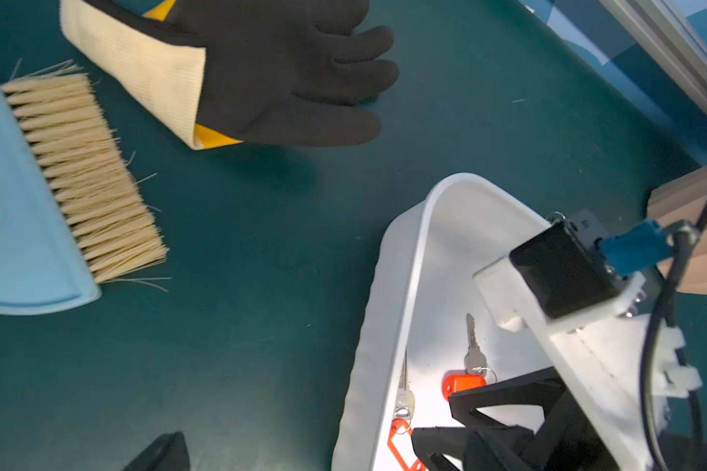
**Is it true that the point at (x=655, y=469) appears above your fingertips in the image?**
no

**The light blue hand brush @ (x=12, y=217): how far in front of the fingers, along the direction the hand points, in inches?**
3.4 in

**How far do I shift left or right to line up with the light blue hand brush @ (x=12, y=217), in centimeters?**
15.5 cm left

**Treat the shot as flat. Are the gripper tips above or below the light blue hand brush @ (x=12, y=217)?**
below

